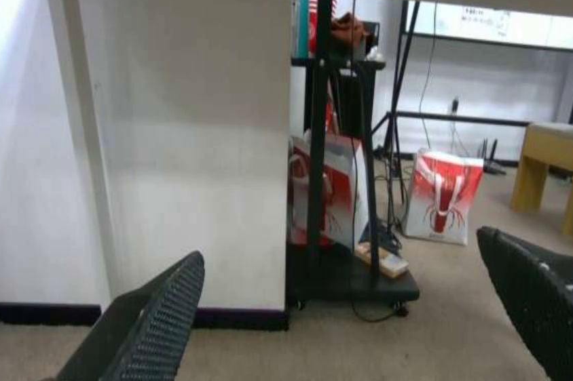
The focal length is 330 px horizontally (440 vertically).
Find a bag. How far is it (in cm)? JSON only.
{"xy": [443, 186], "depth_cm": 143.5}
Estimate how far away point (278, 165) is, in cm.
81.5
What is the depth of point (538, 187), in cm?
200.7
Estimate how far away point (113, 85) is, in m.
0.738
